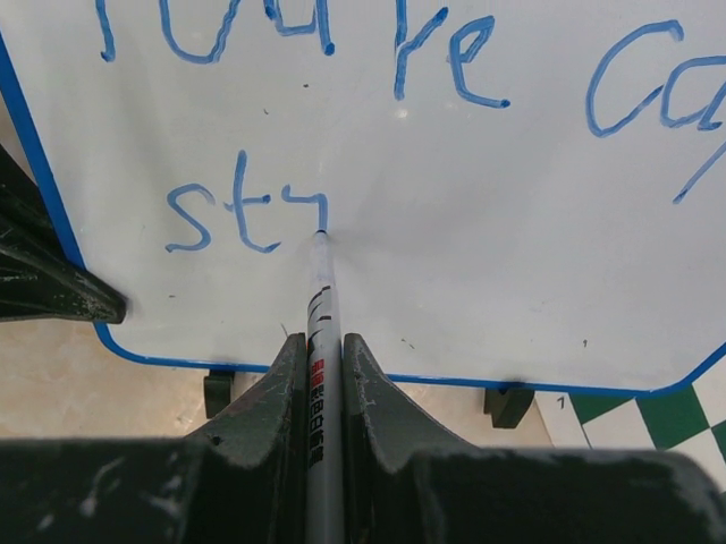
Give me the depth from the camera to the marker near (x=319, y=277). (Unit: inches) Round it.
6 inches

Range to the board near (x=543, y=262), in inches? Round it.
8 inches

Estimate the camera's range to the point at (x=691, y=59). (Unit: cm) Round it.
14 centimeters

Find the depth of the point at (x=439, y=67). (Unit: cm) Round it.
14 centimeters

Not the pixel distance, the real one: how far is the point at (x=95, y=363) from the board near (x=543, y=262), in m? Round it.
0.23 meters

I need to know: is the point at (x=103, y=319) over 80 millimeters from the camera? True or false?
True

